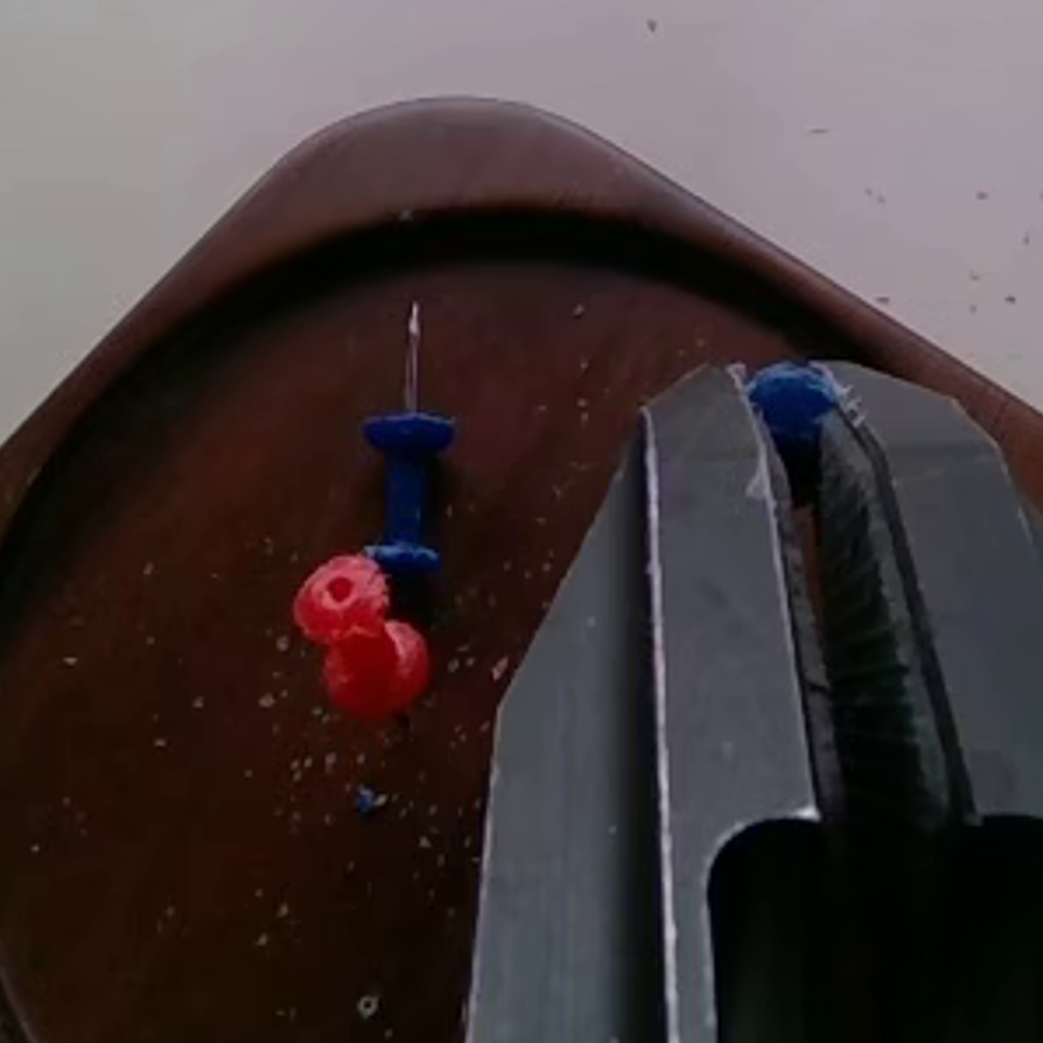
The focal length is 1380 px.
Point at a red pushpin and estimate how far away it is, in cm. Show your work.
Location: (379, 663)
Edge pixels: (323, 563), (396, 710)
Span in the image = √((396 - 323)² + (710 - 563)²) = 164 px
Physical span ≈ 1.3 cm
Distance from the camera = focal length · physical span / span in the image = 1380 · 1.3 / 164 = 10.9 cm
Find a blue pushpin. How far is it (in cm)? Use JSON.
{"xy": [411, 435], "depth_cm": 12.6}
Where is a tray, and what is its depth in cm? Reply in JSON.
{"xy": [92, 873], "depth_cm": 11.1}
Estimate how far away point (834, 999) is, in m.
0.062
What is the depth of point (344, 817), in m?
0.114
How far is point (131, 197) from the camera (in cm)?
15.1
